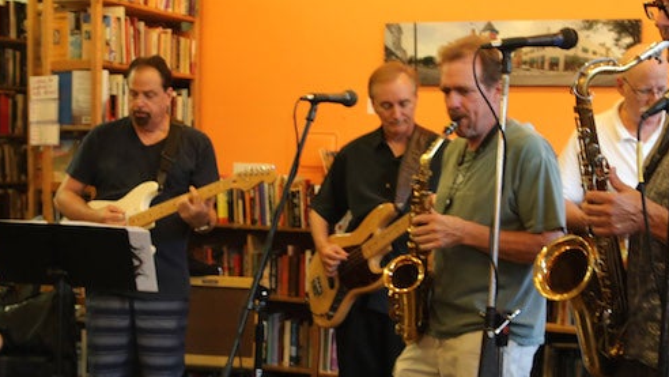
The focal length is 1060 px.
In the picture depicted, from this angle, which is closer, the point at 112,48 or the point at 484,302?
the point at 484,302

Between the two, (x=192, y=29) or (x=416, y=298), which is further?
(x=192, y=29)

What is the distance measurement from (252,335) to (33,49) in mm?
2462

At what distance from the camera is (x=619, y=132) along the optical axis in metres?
3.74

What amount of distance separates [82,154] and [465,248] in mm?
1716

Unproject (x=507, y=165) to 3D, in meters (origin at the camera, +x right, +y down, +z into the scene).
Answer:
(0.51, -0.06, 3.19)

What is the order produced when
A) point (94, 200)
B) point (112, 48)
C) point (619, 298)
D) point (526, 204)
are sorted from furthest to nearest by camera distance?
point (112, 48)
point (94, 200)
point (526, 204)
point (619, 298)

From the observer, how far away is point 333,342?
5114 mm

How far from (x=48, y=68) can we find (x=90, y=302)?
73.9 inches

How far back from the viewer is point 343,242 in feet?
13.7

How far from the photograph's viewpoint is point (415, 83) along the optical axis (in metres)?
4.34

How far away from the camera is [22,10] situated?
7522 mm

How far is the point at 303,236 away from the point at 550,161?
2272mm

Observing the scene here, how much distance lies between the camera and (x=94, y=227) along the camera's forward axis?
140 inches

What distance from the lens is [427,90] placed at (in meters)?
5.41

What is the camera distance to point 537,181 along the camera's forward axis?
3.17 meters

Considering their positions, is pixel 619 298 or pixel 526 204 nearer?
pixel 619 298

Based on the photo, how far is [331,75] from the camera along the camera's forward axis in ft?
18.4

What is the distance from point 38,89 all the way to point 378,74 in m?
1.97

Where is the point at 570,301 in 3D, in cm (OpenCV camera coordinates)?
(61, 29, 274)

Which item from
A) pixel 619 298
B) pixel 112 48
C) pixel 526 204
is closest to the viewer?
pixel 619 298

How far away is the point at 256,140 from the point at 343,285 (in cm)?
173

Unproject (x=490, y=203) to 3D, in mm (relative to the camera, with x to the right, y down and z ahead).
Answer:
(466, 48, 3213)
